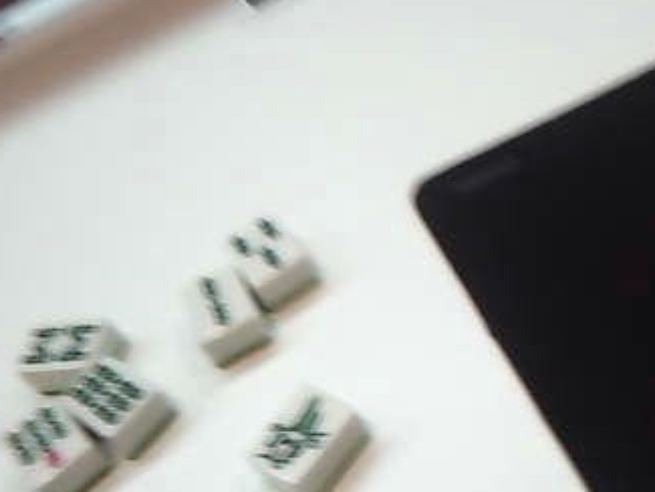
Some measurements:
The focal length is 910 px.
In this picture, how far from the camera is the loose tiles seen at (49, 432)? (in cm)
43.8

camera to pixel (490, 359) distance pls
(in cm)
40.1

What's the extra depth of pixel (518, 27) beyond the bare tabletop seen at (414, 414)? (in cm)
16.2

